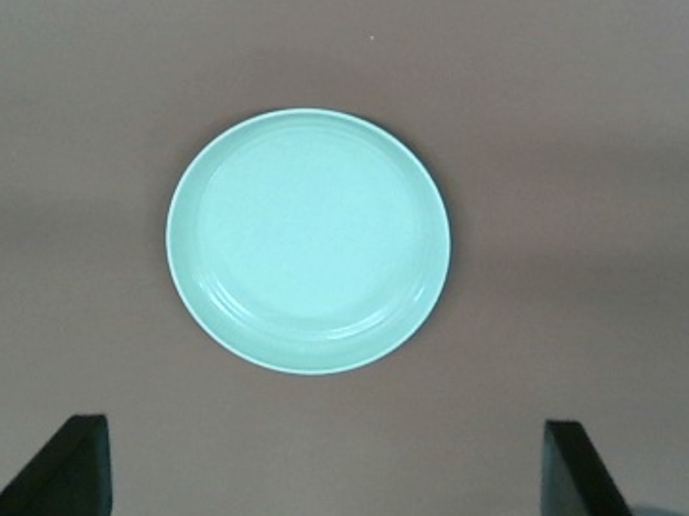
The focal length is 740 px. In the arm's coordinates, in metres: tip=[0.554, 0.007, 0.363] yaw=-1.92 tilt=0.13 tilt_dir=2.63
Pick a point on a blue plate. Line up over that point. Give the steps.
Blue plate: pixel (307, 231)
Spot straight below the gripper: (370, 134)
Gap right in the image ≈ -0.047 m
Gap up in the image ≈ -0.075 m
Image right, in the arm's axes = (cos(yaw), sin(yaw)) = (cos(-1.92), sin(-1.92)) = (-0.342, -0.940)
Image up, in the arm's axes = (-sin(yaw), cos(yaw)) = (0.940, -0.342)
Move = gap right · image right + gap up · image up = -0.047 · (-0.342, -0.940) + (-0.075) · (0.940, -0.342) = (-0.054, 0.070) m
New position = tip + move = (0.554, 0.007) + (-0.054, 0.070) = (0.500, 0.077) m
Length of the move = √((-0.054)² + 0.070²) = 0.088 m
Lined up to begin with (within 0.02 m)? 0.088 ≥ 0.02, so no
